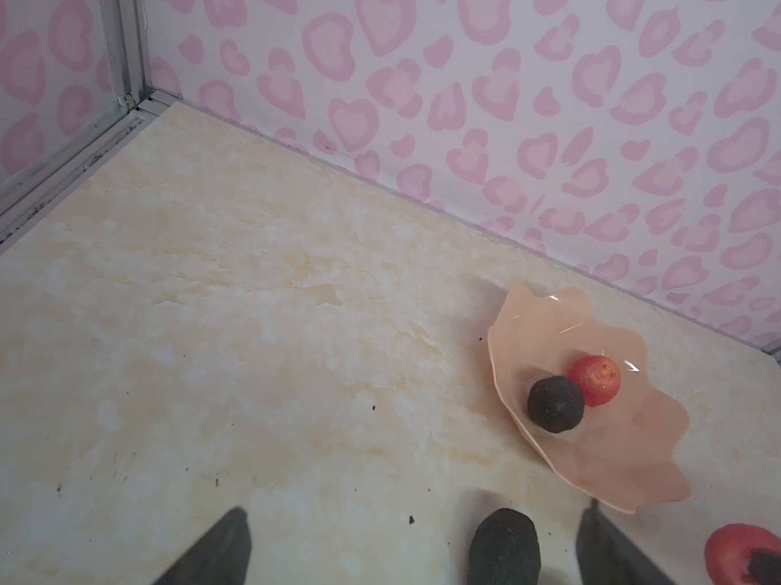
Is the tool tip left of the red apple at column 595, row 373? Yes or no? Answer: Yes
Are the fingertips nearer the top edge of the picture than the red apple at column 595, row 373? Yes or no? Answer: No
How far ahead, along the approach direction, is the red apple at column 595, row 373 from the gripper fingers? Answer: 299 mm
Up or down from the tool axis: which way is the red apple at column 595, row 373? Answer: Down
